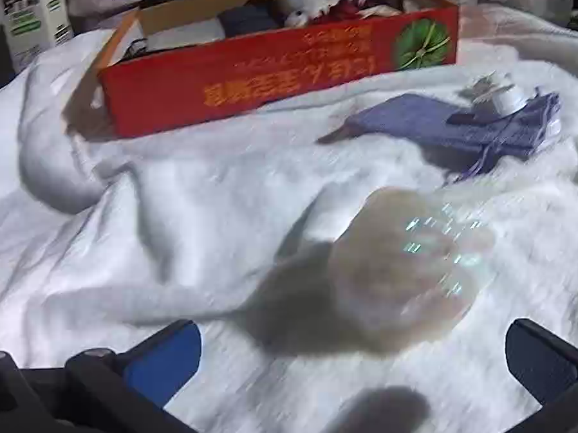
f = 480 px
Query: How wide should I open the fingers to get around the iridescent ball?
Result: about 58 millimetres
